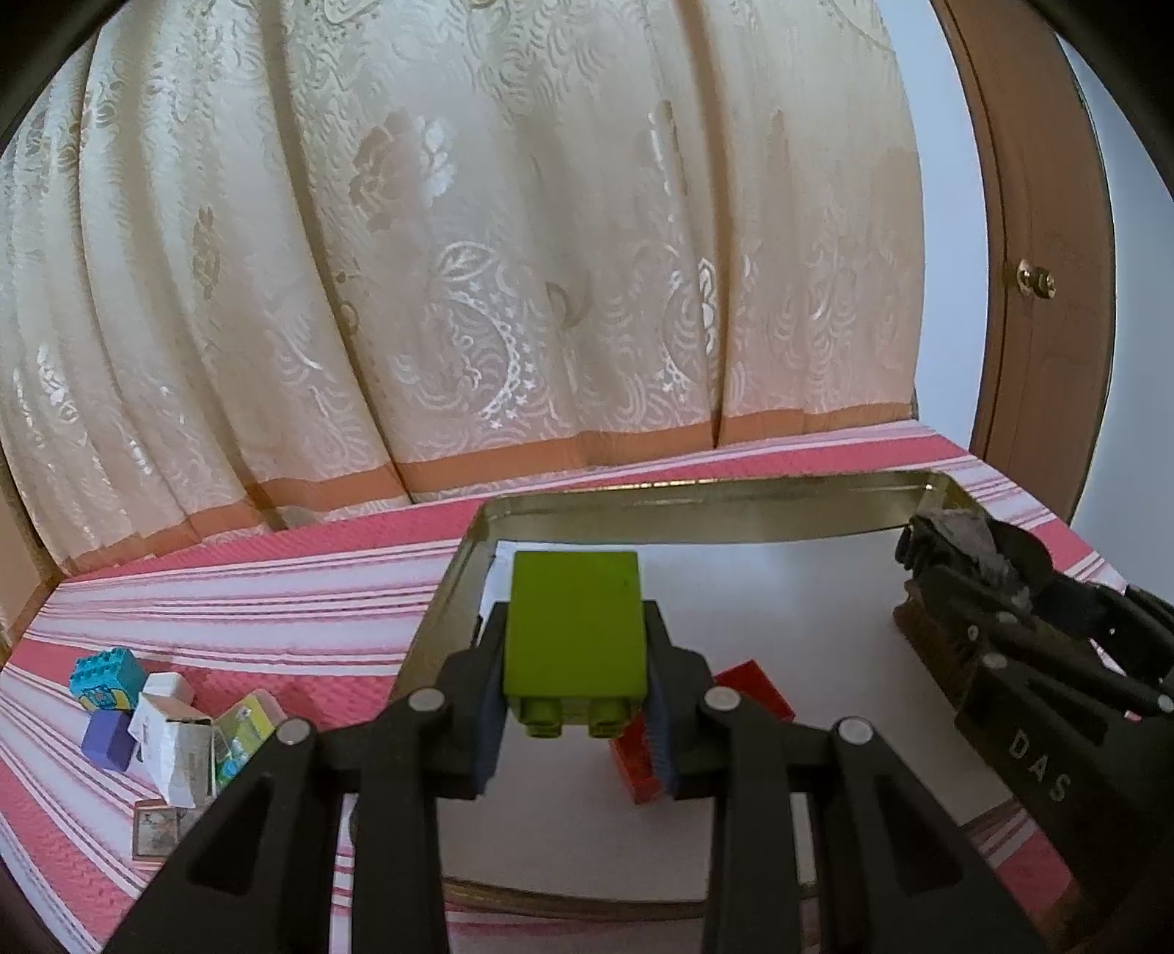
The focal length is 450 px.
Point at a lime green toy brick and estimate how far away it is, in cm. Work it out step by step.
Location: (577, 632)
Edges: (503, 645), (646, 645)
Span in the image = 646 - 503 = 143 px
Real span ≈ 3.2 cm
Depth = focal length × real span / span in the image = 450 × 3.2 / 143 = 10.1 cm
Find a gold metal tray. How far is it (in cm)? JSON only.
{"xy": [705, 503], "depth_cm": 24.4}
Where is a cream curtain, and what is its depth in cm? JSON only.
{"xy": [478, 257], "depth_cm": 26.9}
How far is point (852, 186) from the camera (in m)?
0.250
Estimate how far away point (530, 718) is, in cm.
8.9
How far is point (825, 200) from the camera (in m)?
0.260
